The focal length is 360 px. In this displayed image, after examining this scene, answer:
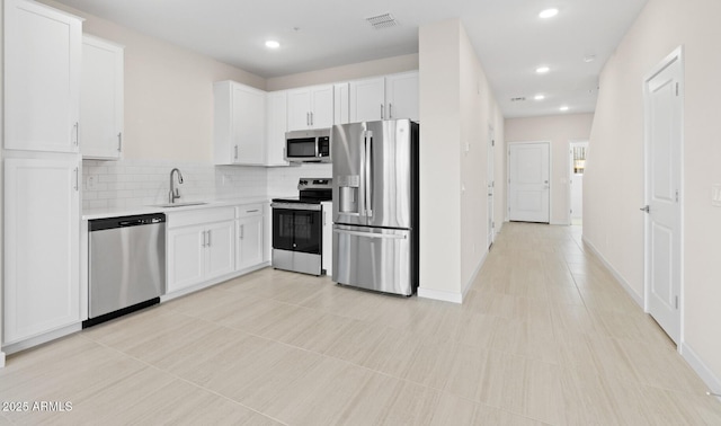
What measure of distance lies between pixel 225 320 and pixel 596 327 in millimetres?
3167

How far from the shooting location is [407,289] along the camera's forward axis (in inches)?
149

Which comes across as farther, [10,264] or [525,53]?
[525,53]

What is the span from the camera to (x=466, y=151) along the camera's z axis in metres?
3.95

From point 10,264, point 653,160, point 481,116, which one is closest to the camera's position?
point 10,264

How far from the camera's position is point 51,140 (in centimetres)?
267

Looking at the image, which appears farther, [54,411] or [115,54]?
[115,54]

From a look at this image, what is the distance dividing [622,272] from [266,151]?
4794 mm

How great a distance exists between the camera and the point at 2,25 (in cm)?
240

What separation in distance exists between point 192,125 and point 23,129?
207 centimetres

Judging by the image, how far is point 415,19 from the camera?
3609 millimetres

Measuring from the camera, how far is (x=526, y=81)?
605 cm

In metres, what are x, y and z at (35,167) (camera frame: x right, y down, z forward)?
(-2.33, -0.33, 2.58)

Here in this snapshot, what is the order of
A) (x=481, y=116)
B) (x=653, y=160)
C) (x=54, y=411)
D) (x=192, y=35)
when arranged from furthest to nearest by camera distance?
(x=481, y=116)
(x=192, y=35)
(x=653, y=160)
(x=54, y=411)

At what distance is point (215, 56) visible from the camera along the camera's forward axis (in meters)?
4.72

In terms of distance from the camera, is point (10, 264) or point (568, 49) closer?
point (10, 264)

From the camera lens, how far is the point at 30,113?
2566 millimetres

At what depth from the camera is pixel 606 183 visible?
490cm

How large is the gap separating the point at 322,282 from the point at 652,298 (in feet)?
10.8

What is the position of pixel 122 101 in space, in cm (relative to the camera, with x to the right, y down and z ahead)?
(-228, -106, 344)

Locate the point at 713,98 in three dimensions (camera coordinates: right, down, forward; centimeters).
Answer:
(206, -67, 210)

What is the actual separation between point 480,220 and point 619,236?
161 cm

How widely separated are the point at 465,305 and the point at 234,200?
3.18 metres
